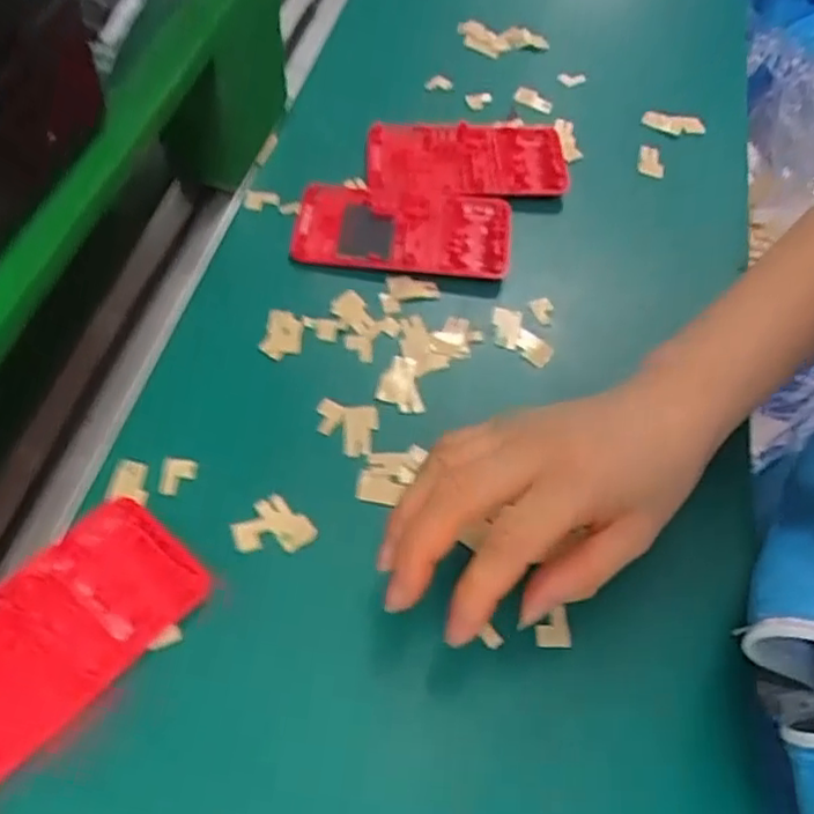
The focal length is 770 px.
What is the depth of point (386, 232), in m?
0.443
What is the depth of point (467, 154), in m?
0.478
